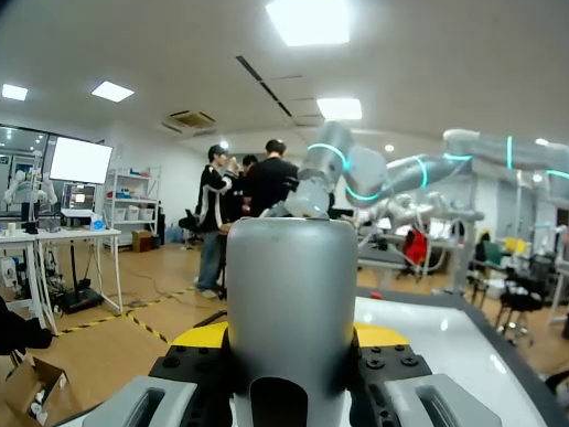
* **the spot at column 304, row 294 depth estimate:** 2.8 in
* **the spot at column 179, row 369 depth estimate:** 2.3 in
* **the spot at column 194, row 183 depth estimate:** 215.2 in
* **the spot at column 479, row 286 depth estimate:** 74.4 in
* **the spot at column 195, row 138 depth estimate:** 188.6 in
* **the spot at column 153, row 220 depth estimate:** 172.4 in
